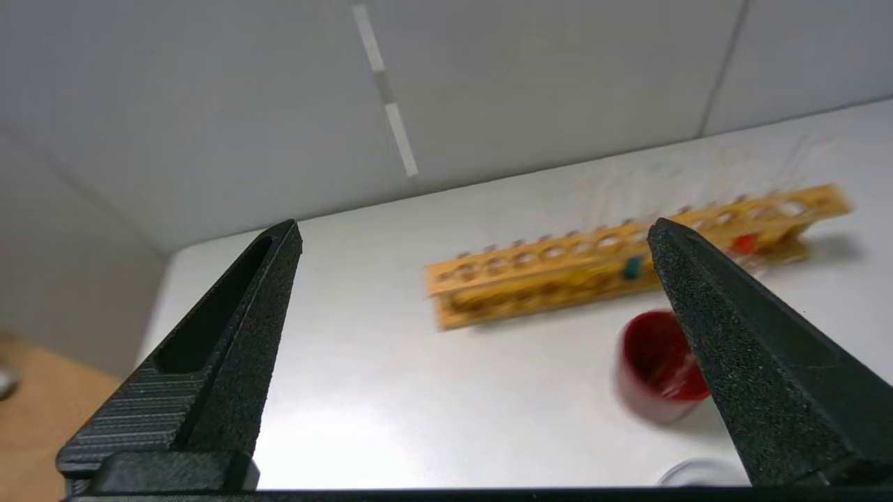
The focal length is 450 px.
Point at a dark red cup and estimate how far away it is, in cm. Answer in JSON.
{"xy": [658, 368], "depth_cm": 43.9}
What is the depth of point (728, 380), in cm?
8.8
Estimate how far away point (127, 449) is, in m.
0.064
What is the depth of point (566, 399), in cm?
45.6
